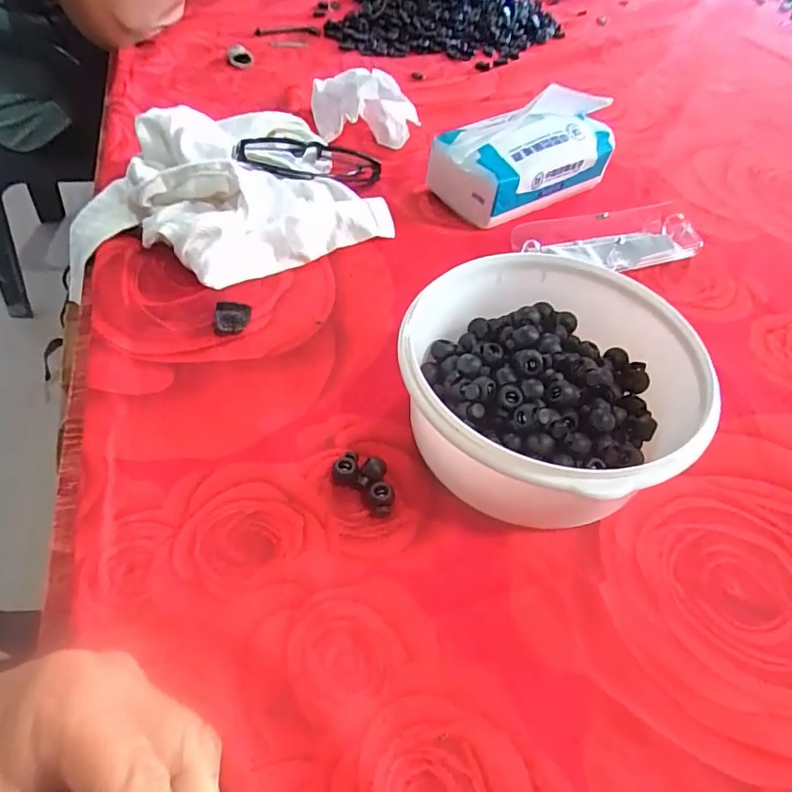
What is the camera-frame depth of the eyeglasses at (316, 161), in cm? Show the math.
Edges: (234, 150), (381, 170)
Actual size across the line of sight ≈ 13.5 cm
Apparent size = √((381 - 234)² + (170 - 150)²) = 148 px
Focal length ≈ 530 px
Depth = focal length · actual size / apparent size = 530 · 13.5 / 148 = 48.3 cm
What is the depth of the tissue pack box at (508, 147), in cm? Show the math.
Edges: (427, 185), (612, 102)
Actual size across the line of sight ≈ 18.7 cm
Apparent size = √((612 - 427)² + (185 - 102)²) = 203 px
Depth = focal length · actual size / apparent size = 530 · 18.7 / 203 = 48.8 cm
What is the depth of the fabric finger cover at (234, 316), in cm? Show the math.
Edges: (213, 318), (250, 318)
Actual size across the line of sight ≈ 2.7 cm
Apparent size = 250 - 213 = 37 px
Depth = focal length · actual size / apparent size = 530 · 2.7 / 37 = 38.7 cm
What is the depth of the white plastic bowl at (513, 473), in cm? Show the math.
Edges: (404, 388), (720, 388)
Actual size across the line of sight ≈ 18.3 cm
Apparent size = 720 - 404 = 316 px
Depth = focal length · actual size / apparent size = 530 · 18.3 / 316 = 30.7 cm
